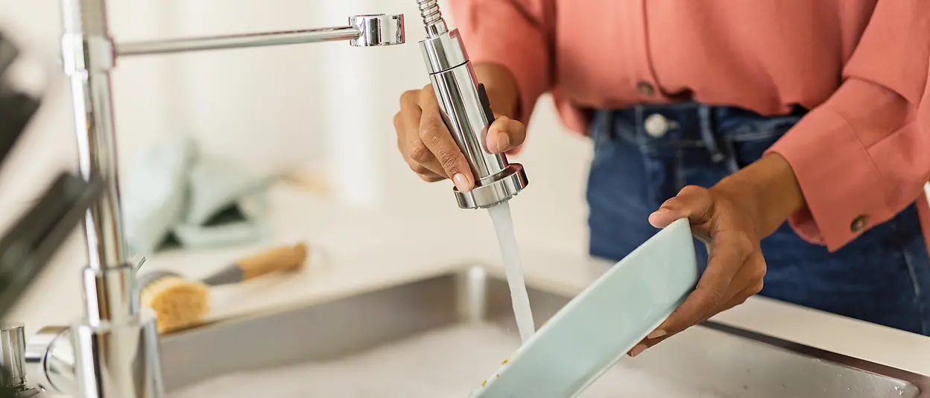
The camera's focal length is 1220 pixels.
Please report the distance between the lens and the shirt cuff at [832, 180]. A rough figure will do.
=> 97 cm
Please report the distance between the lens and the scrub brush at [194, 293]. A rough figure will do.
=> 108 cm
Please report the distance between the lens and the belt loop at [709, 134]. A rough figure will do.
=> 110 cm
Please report the distance between the lens and the spot at [779, 190]. A rough figure will do.
=> 96 cm
Please report the distance between the lens and the spot at [539, 43]. A rough figure will do.
=> 118 cm
Please report the distance between the lens and the spot at [816, 20]. A rough figure will do.
=> 103 cm
